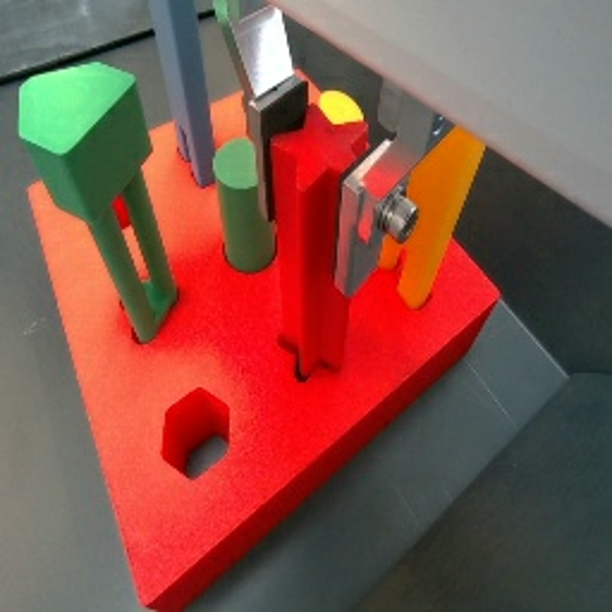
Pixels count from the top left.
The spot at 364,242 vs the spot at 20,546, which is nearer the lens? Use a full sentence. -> Looking at the spot at 364,242 and the spot at 20,546, the camera sits closer to the spot at 364,242.
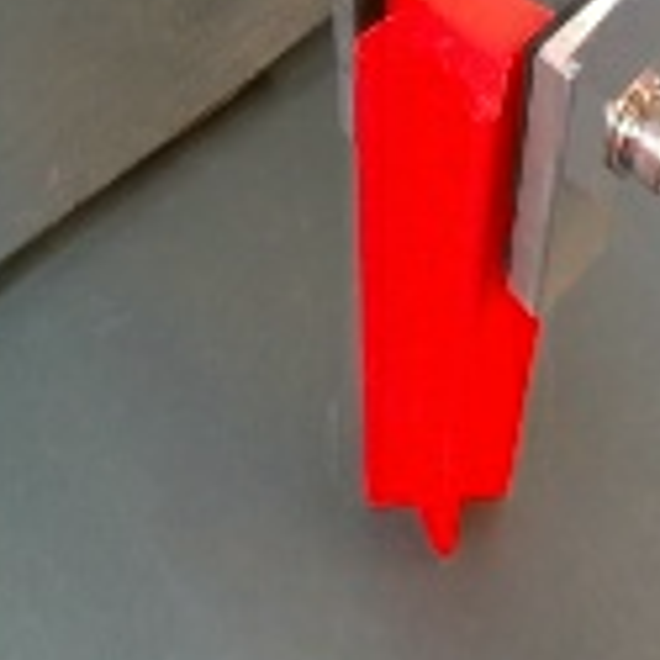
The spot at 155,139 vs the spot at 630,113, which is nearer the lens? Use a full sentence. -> Looking at the spot at 155,139 and the spot at 630,113, the camera sits closer to the spot at 630,113.
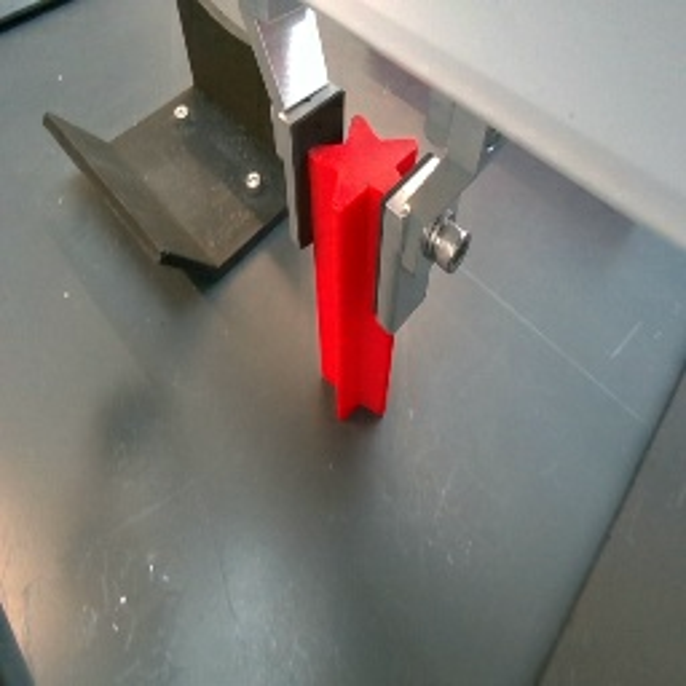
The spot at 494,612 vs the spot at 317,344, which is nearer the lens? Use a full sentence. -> Looking at the spot at 494,612 and the spot at 317,344, the camera sits closer to the spot at 494,612.
